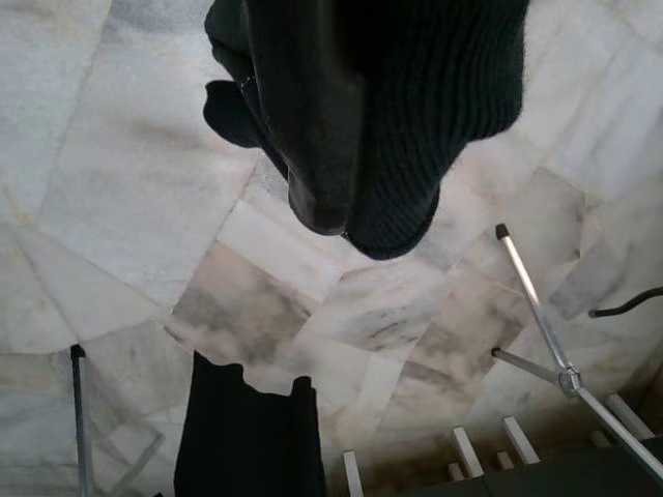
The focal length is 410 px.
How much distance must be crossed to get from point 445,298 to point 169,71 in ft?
2.610

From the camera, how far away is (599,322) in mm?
1232

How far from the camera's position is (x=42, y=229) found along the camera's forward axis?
2.615 feet

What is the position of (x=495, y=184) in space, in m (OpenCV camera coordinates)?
(0.356, -0.155, 0.904)

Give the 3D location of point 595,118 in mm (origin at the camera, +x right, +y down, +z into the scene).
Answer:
(548, -287, 861)

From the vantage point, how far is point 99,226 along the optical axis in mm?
812

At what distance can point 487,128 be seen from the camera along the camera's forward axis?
6.9 cm

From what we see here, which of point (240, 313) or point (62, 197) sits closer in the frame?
point (62, 197)

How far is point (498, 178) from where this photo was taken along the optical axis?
895 millimetres

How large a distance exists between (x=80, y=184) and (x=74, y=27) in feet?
0.863

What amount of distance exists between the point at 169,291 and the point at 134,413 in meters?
0.446

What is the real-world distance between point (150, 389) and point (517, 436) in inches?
45.33

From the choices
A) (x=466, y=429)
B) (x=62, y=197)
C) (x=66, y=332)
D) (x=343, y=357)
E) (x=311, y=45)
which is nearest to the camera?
(x=311, y=45)

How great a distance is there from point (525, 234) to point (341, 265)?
45.1cm

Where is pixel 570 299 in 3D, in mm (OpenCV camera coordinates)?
(662, 122, 1151)

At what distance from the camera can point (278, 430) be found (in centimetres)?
90.8

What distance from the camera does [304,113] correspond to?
3.05 inches

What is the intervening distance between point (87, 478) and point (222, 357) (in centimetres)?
36.7

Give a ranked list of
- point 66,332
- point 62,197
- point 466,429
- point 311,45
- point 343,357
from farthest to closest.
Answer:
point 466,429 → point 343,357 → point 66,332 → point 62,197 → point 311,45

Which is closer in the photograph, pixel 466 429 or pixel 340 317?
pixel 340 317

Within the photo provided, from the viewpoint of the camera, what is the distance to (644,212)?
3.353 ft

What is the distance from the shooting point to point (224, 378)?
93.1 cm

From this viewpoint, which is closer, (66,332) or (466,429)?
(66,332)
